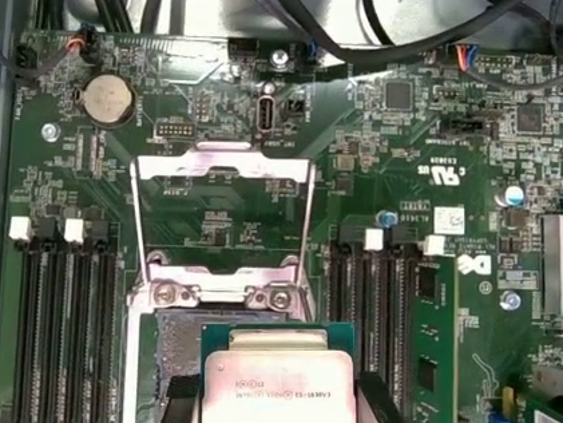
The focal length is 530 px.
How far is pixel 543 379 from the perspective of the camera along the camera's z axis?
0.20 m

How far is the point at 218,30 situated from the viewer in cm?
23.6

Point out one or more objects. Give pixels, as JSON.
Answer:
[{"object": "cpu cover", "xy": [223, 163]}]

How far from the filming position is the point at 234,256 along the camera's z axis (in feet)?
0.72

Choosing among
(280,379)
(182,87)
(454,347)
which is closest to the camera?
(280,379)

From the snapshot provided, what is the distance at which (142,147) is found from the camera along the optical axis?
0.711 ft

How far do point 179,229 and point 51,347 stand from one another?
6.8 cm

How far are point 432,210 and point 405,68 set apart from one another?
0.06 meters

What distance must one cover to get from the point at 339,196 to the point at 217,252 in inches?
2.20

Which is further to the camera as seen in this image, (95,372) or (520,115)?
(520,115)

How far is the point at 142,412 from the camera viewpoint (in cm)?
21.2

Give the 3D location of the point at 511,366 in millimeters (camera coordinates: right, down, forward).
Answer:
(95, 64, 230)

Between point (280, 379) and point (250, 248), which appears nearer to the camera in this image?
point (280, 379)

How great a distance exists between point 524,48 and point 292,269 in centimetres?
15.1

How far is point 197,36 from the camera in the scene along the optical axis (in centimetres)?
22.0

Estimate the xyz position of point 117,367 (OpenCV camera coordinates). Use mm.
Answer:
(-66, 62, 212)

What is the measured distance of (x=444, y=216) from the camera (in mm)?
230

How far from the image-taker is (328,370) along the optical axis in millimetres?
154
